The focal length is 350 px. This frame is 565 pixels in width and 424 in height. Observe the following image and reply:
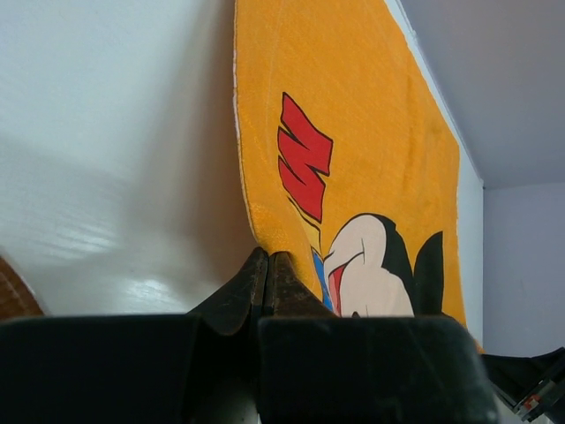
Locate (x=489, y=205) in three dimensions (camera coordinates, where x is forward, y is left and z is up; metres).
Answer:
(0.913, -0.545, 0.031)

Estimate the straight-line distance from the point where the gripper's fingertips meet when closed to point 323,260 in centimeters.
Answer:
13.6

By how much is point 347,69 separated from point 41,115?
27.0 cm

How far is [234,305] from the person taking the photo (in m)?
0.086

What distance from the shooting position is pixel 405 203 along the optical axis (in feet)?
1.355

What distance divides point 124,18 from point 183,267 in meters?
0.124

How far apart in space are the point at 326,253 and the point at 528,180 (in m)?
0.830

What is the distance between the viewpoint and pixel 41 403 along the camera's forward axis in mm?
30

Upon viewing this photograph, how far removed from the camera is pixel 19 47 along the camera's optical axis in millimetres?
130

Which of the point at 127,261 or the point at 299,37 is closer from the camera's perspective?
the point at 127,261

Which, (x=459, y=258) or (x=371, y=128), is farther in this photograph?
(x=459, y=258)

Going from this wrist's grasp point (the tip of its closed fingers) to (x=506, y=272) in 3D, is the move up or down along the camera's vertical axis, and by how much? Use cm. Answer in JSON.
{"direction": "down", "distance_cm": 11.7}

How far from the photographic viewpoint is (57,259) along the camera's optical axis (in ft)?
0.441

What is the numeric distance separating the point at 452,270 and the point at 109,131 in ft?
1.765

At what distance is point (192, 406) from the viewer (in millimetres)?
42

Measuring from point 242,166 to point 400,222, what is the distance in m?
0.262

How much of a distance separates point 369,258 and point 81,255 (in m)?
0.264

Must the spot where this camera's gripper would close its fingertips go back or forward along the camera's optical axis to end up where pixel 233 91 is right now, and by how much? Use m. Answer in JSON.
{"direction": "forward", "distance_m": 0.066}

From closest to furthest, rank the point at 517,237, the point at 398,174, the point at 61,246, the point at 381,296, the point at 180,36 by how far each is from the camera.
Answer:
the point at 61,246 < the point at 180,36 < the point at 381,296 < the point at 398,174 < the point at 517,237

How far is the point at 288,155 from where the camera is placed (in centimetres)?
25.1

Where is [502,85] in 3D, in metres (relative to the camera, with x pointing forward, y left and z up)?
(0.614, -0.391, 0.237)

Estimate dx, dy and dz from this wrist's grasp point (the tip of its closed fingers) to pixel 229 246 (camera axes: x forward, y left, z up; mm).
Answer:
(54, 27, -1)

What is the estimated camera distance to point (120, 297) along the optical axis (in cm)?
15.2

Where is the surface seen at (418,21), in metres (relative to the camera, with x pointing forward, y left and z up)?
(0.533, -0.207, 0.305)

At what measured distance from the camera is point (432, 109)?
0.520 meters

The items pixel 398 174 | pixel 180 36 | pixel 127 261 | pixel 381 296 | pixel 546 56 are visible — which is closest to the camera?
pixel 127 261

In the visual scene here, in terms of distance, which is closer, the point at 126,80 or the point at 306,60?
the point at 126,80
